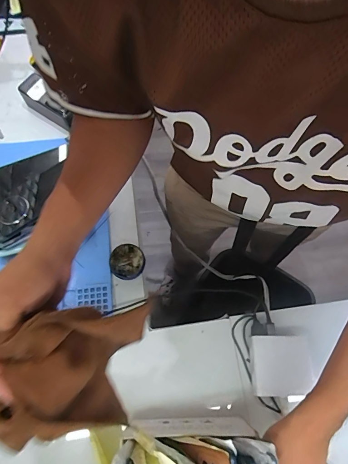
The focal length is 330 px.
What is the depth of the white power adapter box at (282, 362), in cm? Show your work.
Opposite edges: (282, 335), (282, 397)
Actual size ≈ 9.7 cm
Size in pixels = 397 - 335 = 62 px
Depth = focal length × actual size / size in pixels = 330 × 9.7 / 62 = 51.6 cm
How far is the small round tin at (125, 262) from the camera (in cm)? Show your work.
Opposite edges: (127, 243), (127, 280)
Actual size ≈ 6.4 cm
Size in pixels = 280 - 243 = 37 px
Depth = focal length × actual size / size in pixels = 330 × 6.4 / 37 = 57.1 cm
